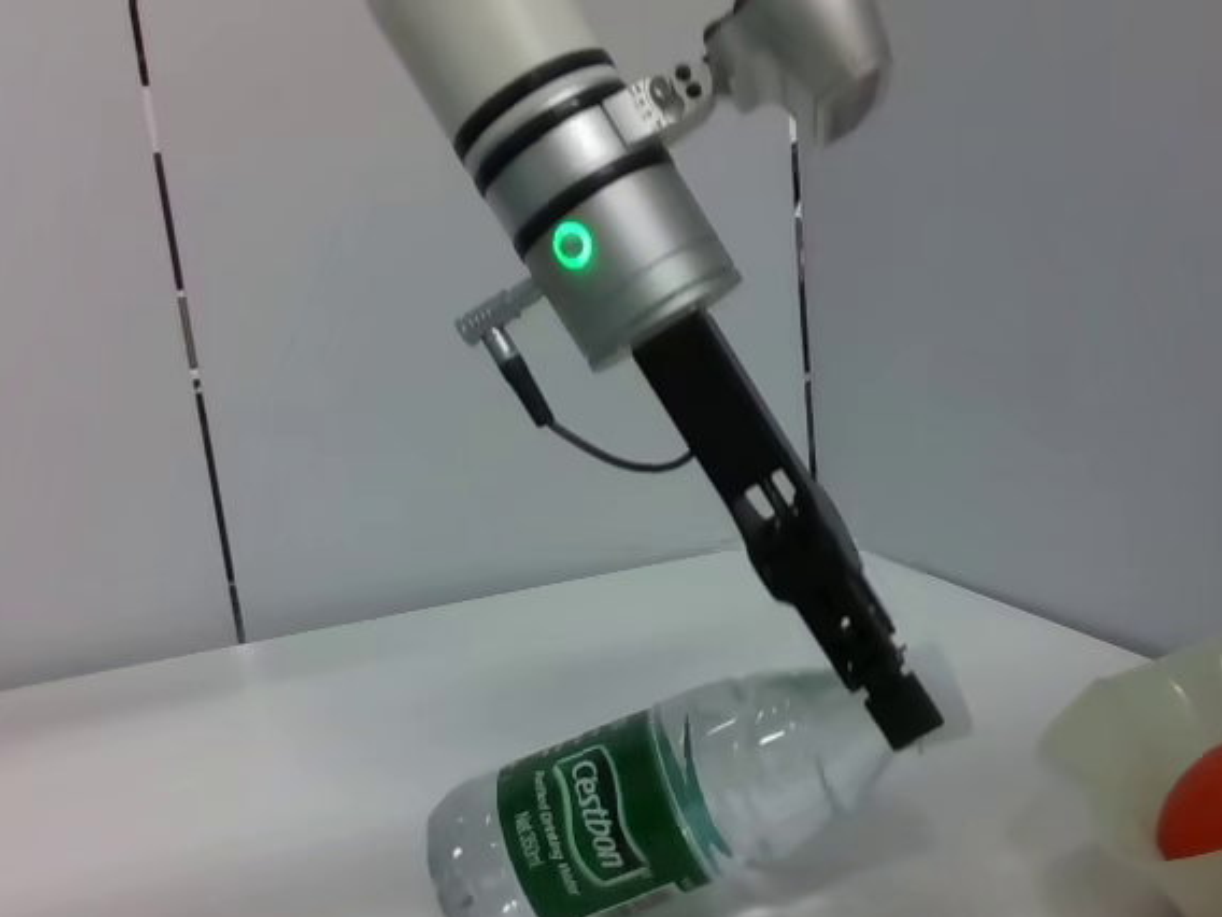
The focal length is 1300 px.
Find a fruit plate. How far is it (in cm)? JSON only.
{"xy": [1141, 726], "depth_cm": 45.5}
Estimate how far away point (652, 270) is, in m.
0.35
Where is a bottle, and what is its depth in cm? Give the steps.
Position in the image: (706, 786)
Edge pixels: (439, 895), (872, 721)
Apparent span = √((872 − 439)² + (895 − 721)²) = 467 px
Real span ≈ 14.9 cm
Depth = focal length × real span ÷ apparent span = 1300 × 14.9 ÷ 467 = 41.5 cm
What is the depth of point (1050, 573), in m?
0.72
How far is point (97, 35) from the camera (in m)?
0.74
